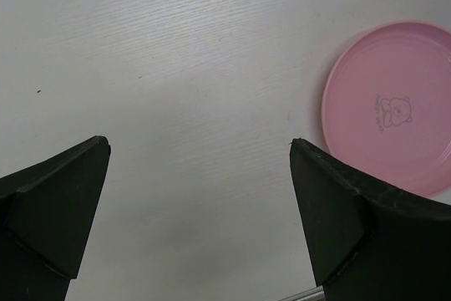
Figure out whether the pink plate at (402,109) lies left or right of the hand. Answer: Right
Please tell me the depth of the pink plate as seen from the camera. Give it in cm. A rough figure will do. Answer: Approximately 38 centimetres
